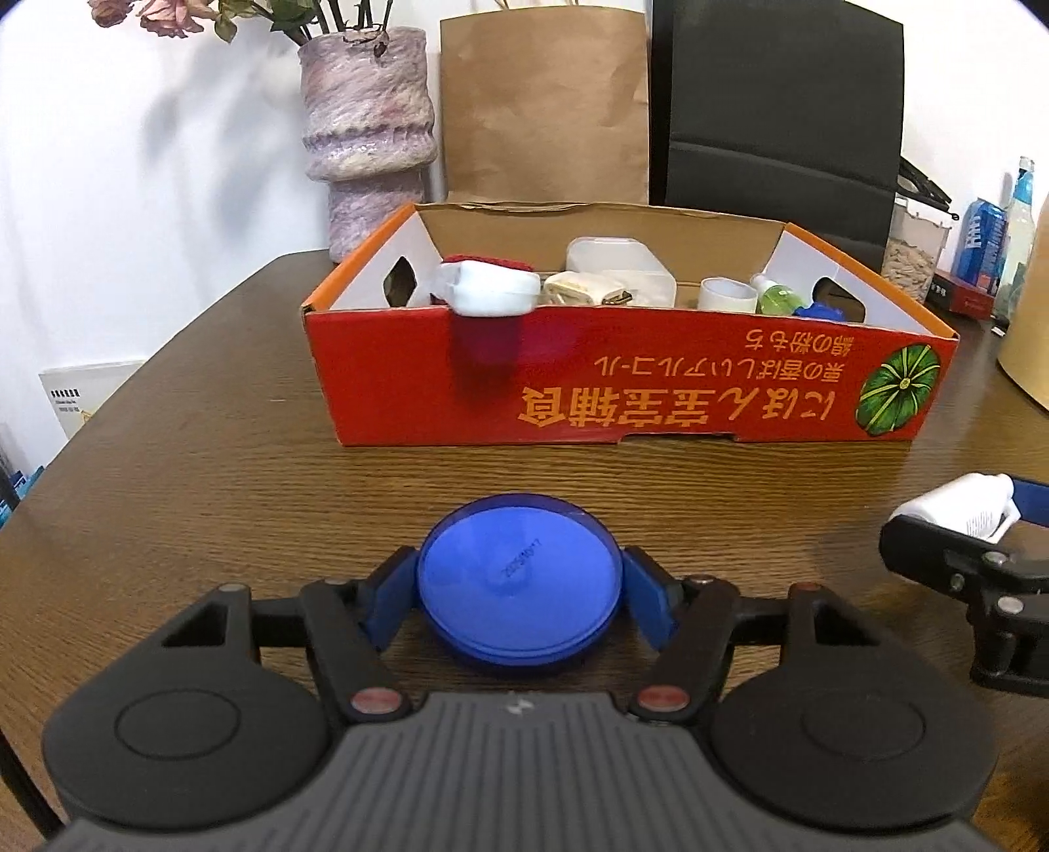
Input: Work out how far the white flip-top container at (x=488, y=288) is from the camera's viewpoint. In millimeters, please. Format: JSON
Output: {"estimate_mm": 136}
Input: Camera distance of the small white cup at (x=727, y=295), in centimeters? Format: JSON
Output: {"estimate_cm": 34.7}
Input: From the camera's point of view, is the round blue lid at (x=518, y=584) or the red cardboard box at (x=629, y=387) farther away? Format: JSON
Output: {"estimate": "red cardboard box"}
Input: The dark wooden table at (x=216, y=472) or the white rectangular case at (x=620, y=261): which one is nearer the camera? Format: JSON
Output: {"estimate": "dark wooden table"}
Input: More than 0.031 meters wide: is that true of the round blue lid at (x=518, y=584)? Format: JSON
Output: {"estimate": true}
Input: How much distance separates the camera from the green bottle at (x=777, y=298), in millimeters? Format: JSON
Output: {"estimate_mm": 331}
